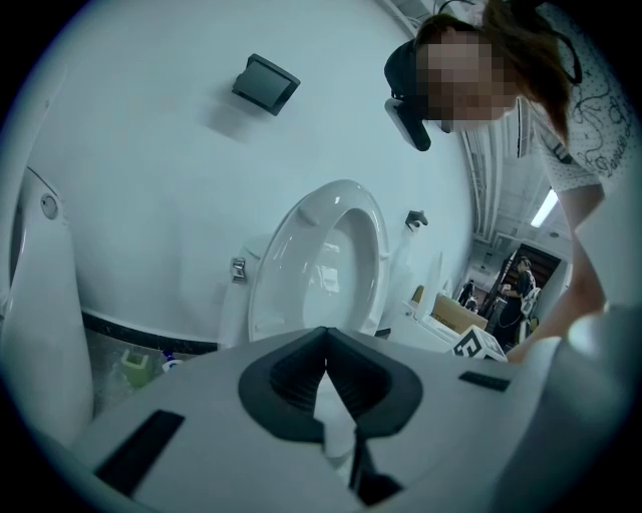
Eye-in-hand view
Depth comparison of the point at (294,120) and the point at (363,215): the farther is the point at (294,120).
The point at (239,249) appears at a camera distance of 47cm.
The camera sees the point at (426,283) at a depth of 92cm.
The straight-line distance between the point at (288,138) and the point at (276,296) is 51cm.
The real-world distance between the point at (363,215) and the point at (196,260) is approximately 52cm.
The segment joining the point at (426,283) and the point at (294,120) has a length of 117cm.
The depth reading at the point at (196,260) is 41cm.
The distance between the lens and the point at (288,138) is 43cm.
